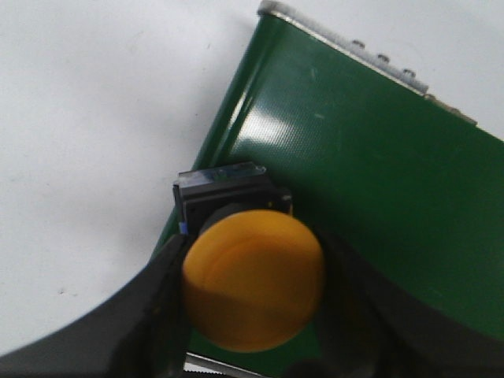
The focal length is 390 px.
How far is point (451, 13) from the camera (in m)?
0.25
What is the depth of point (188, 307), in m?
0.10
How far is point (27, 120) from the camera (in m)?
0.22
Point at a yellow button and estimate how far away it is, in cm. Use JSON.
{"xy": [253, 283], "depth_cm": 9.9}
